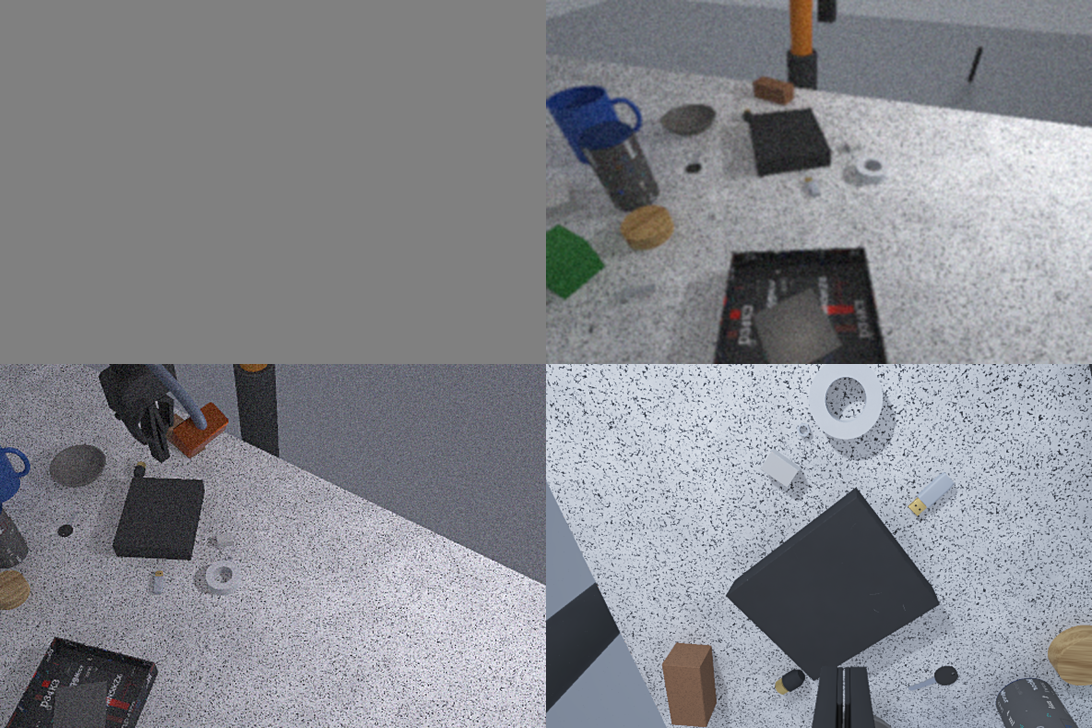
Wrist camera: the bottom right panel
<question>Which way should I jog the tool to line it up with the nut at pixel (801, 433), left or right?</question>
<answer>Left</answer>
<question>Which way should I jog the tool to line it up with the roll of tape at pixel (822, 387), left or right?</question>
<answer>Left</answer>
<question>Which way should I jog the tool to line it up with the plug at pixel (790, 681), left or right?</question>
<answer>Left</answer>
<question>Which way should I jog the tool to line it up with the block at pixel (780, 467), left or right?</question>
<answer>Left</answer>
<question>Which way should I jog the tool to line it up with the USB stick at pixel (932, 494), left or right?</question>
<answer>Right</answer>
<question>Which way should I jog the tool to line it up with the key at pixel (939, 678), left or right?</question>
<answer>Right</answer>
